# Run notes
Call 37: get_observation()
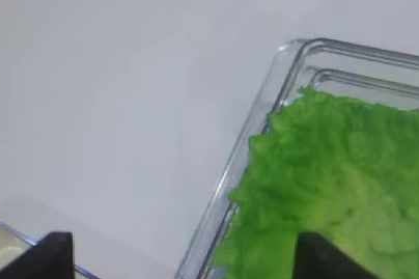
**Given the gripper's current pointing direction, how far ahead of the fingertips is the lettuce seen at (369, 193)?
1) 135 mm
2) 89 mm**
2) 89 mm

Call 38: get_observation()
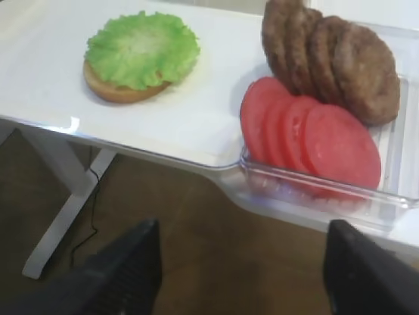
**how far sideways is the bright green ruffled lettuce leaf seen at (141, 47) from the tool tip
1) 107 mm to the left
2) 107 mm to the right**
1) 107 mm to the left

